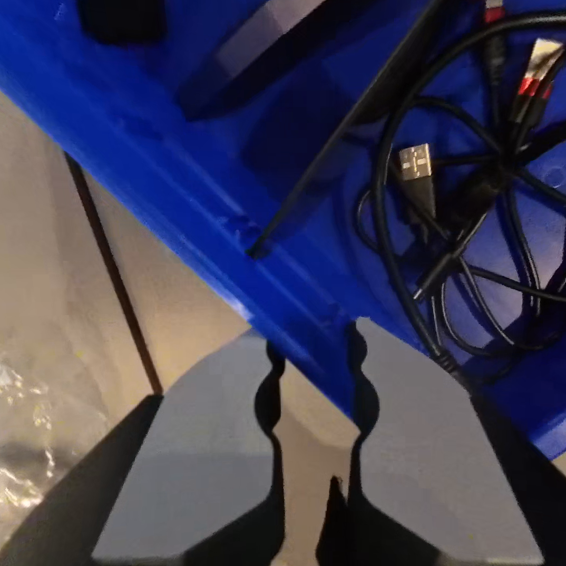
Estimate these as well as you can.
The distance between the lens and the blue bin at (157, 155) is 5.9 inches.
In this photo, of pixel (175, 246) and the grey hub at (299, 12), the more distant one is the grey hub at (299, 12).
Between pixel (123, 103) and pixel (283, 37), the one closer to the camera is pixel (123, 103).
The 3D distance between the silver usb plug at (417, 168) and the grey hub at (299, 12) comes to 2.7 inches.
Straight-line distance, the red-collared plug at (540, 67) to pixel (244, 254): 5.2 inches.
